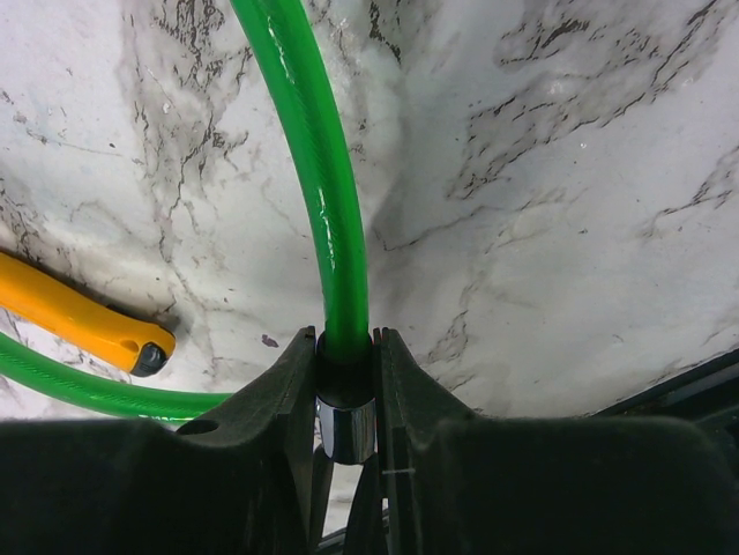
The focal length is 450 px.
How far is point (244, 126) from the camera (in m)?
0.14
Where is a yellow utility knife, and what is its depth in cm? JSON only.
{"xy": [134, 346], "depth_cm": 20.9}
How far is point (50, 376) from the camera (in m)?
0.16
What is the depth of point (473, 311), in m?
0.17
